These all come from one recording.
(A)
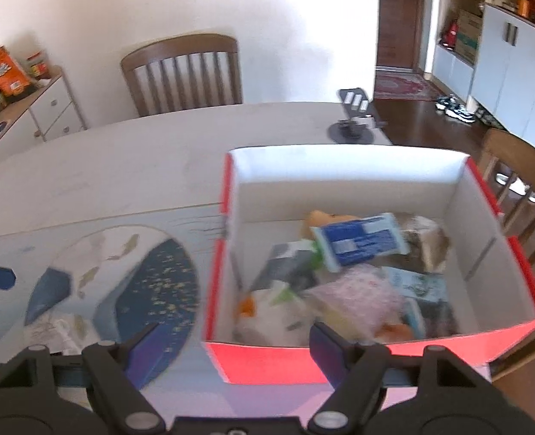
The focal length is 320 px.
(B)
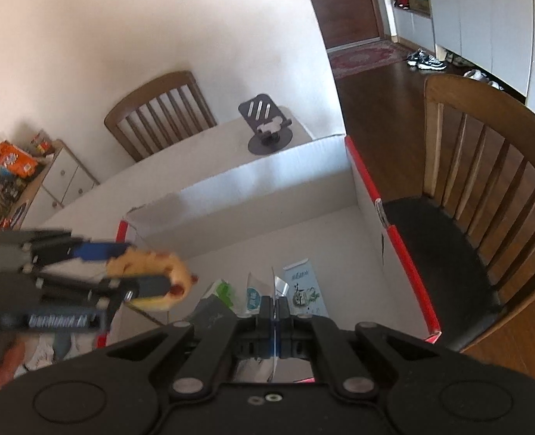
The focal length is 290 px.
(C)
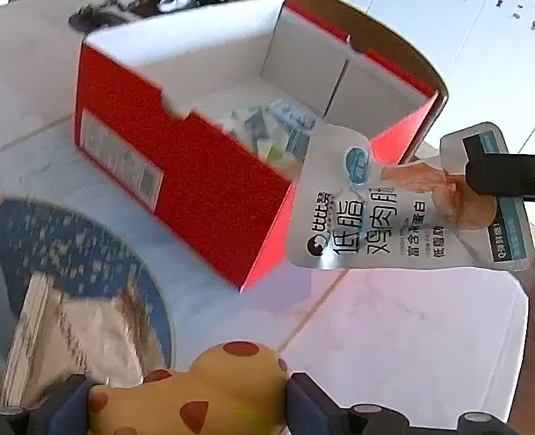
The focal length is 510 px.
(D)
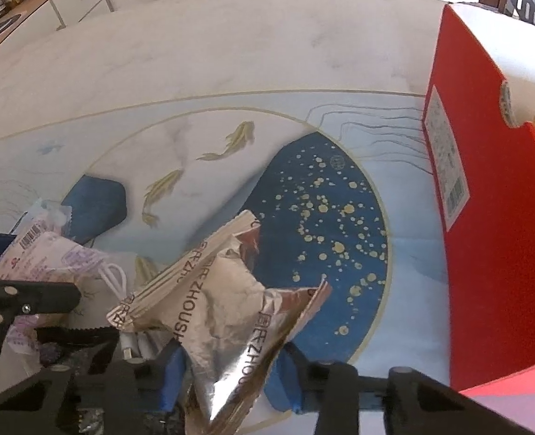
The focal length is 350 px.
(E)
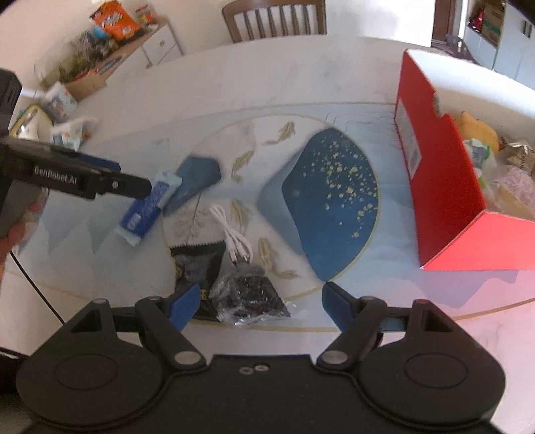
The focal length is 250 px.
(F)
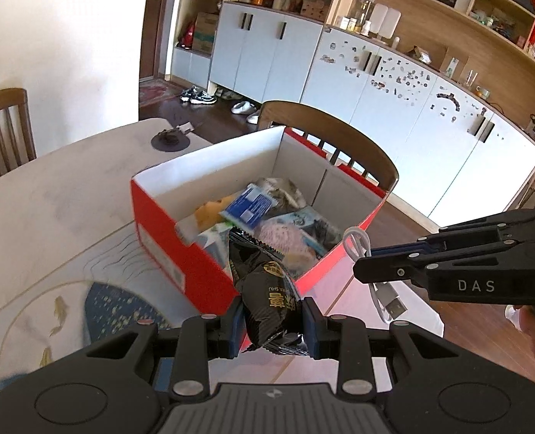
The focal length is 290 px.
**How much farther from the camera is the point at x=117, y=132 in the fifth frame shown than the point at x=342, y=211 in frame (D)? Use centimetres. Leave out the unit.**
18.5

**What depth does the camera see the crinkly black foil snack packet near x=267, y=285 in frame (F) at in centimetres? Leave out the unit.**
13.8

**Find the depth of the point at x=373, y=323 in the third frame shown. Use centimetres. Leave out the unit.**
40.2

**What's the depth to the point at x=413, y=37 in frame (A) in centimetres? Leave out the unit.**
248.0

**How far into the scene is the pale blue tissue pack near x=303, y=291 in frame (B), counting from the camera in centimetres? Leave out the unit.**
27.1

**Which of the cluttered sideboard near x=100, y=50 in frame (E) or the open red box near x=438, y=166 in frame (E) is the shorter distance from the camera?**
open red box

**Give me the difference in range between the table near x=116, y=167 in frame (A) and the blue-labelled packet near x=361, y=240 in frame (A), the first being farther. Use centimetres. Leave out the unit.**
21.6

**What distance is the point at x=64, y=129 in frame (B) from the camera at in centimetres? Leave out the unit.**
110.9

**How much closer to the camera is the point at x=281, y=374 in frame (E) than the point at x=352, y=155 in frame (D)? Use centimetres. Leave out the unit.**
19.9

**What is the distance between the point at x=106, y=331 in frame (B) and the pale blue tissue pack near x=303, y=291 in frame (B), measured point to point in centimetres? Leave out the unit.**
18.6

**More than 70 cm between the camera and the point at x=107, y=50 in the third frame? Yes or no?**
No

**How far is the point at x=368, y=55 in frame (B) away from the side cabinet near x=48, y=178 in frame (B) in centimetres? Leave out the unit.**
264.9

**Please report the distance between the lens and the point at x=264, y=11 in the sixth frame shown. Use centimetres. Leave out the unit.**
185.0

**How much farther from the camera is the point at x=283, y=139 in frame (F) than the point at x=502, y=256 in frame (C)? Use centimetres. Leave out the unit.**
27.5

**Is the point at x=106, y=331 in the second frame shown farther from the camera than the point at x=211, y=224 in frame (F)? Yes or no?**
No

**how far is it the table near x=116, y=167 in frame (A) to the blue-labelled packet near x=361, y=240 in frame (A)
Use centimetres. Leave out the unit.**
43.4

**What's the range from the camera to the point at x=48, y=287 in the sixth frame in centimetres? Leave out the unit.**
28.6

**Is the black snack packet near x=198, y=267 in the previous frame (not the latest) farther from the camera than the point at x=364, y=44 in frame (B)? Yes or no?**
No

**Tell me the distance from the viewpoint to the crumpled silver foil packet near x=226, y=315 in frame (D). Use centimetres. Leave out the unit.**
13.7

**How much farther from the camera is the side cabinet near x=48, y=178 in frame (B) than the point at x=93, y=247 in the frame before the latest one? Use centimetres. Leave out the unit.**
69.9

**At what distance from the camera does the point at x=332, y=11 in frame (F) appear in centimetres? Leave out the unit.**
160.0

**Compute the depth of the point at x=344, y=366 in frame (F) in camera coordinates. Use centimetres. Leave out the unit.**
6.7

